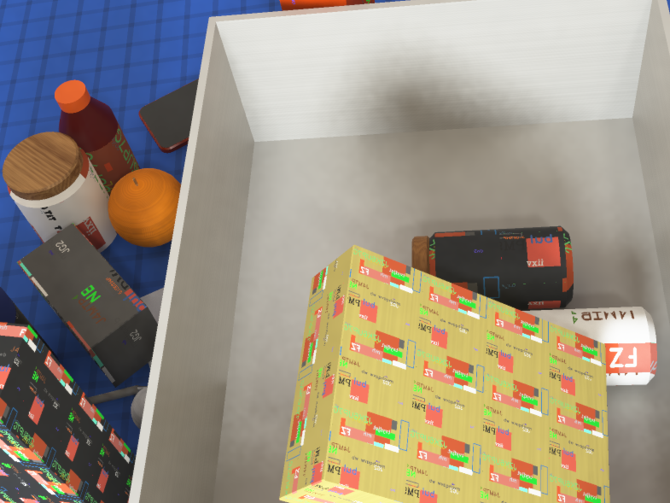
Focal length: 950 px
What's the distance from my viewpoint to the box seen at (93,303)? Tell me briefly.

Approximately 82.9 cm.

need distance the bottle seen at (95,132) to the box seen at (93,303)
Answer in a sentence.

It's about 17.7 cm.

Distance of the jar seen at (503,264) from the lens? Tell me briefly.

About 79.5 cm.

So is point (95,495) further from the camera than 30 cm, would you say?

Yes.

Give the depth of point (655,64) relative to the camera. Tell me briefly.

Close to 82.2 cm.

Guess how far the bottle seen at (95,132) is from the lens. Tell me briefly.

90.7 cm from the camera.

